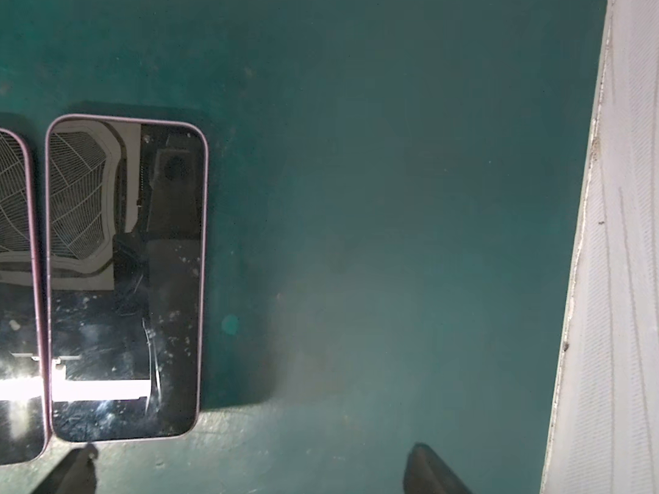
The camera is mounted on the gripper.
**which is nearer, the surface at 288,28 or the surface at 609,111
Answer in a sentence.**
Depth-wise, of the surface at 288,28 and the surface at 609,111, the nearer is the surface at 288,28.

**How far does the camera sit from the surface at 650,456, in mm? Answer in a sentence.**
Along the camera's viewing axis, the surface at 650,456 is 303 mm out.

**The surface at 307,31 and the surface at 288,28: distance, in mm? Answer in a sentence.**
A string stretched from the surface at 307,31 to the surface at 288,28 would measure 10 mm.

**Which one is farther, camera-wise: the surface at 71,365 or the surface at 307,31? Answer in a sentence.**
Measured from the camera, the farther of the surface at 71,365 and the surface at 307,31 is the surface at 307,31.

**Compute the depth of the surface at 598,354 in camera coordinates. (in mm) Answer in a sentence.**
From the viewpoint of this photo, the surface at 598,354 is 333 mm away.

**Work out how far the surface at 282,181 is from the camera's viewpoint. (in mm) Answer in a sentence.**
The camera is separated from the surface at 282,181 by 210 mm.

